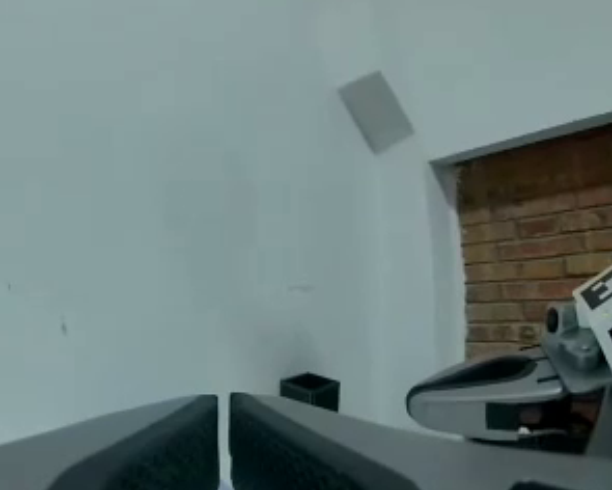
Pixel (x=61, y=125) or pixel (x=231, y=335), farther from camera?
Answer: pixel (x=231, y=335)
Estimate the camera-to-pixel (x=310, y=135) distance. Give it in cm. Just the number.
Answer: 81.9
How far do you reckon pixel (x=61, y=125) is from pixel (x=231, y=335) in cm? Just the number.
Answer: 47.4
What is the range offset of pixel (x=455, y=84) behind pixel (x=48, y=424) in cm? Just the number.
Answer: 61.7
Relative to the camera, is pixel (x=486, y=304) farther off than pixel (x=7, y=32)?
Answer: Yes.
